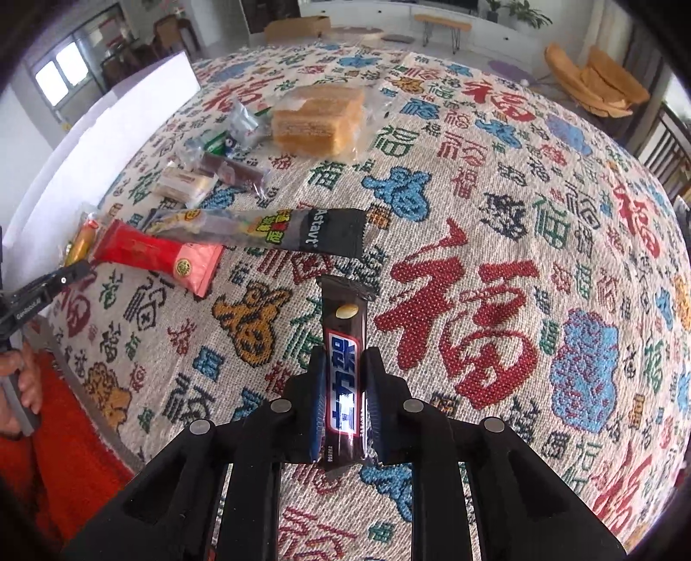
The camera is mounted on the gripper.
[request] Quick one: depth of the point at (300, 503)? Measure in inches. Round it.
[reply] 5 inches
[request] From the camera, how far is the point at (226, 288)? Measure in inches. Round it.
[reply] 7 inches
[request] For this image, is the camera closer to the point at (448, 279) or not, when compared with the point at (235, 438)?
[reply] No
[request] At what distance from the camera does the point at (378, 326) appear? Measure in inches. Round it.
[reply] 7 inches
